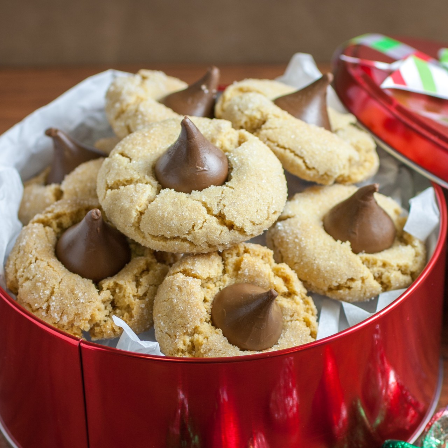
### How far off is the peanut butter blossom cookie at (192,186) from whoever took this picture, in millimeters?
244mm or so.

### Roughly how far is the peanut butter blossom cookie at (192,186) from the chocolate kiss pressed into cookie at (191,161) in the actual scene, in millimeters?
It comes to 8mm.

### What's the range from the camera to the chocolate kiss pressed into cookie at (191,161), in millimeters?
Approximately 241mm.

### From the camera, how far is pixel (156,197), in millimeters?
It's about 244mm away.

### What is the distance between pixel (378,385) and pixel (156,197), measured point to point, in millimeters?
About 86mm, straight-line.

